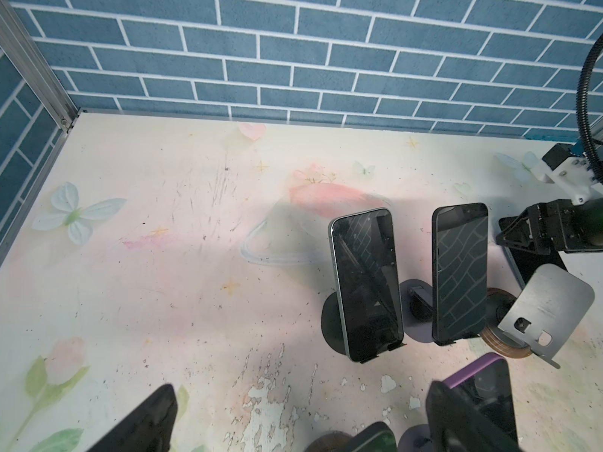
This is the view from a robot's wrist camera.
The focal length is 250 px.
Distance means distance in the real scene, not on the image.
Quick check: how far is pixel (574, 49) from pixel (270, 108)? 590 mm
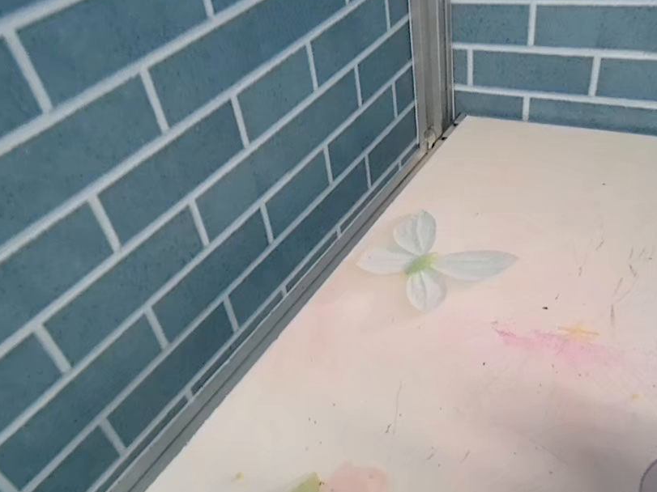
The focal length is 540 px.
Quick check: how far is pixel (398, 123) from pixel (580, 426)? 397 mm
